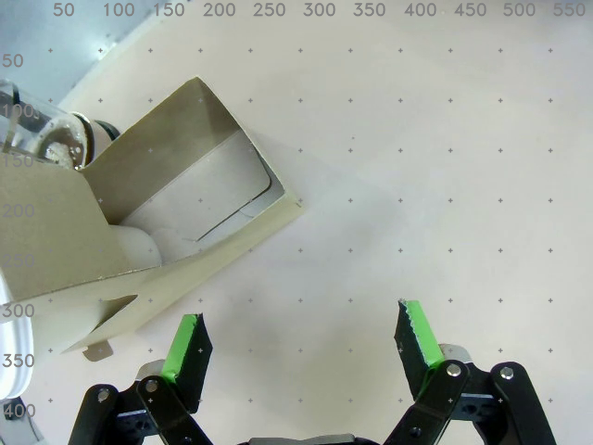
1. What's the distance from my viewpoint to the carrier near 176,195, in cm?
The camera is 26.0 centimetres from the carrier near 176,195.
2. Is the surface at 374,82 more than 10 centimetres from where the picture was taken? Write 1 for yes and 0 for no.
1
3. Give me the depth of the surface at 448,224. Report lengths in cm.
Looks like 22.7 centimetres.
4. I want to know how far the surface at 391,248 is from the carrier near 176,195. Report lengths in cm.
Estimated: 17.2 centimetres.
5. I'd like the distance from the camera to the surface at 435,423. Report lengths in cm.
It's about 7.0 centimetres away.
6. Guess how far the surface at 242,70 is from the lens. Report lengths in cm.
Depth: 26.0 centimetres.
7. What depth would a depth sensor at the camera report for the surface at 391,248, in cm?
That's 23.3 centimetres.
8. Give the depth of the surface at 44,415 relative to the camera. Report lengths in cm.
The depth is 27.1 centimetres.
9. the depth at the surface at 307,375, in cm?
Maybe 23.5 centimetres.
